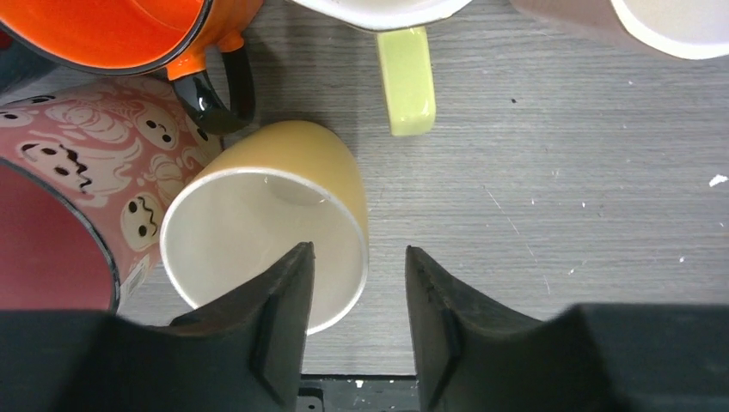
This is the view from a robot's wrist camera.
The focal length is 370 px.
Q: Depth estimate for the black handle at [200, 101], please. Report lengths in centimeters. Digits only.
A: 14.2
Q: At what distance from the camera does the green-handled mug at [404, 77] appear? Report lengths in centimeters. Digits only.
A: 11.2
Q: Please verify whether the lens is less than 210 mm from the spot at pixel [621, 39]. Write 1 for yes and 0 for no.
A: 1
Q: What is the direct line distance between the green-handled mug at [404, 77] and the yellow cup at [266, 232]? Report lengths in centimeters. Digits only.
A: 13.3
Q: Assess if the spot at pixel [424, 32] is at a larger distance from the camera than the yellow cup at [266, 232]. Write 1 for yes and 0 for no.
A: 0
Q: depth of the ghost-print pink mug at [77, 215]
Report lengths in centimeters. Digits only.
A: 11.6
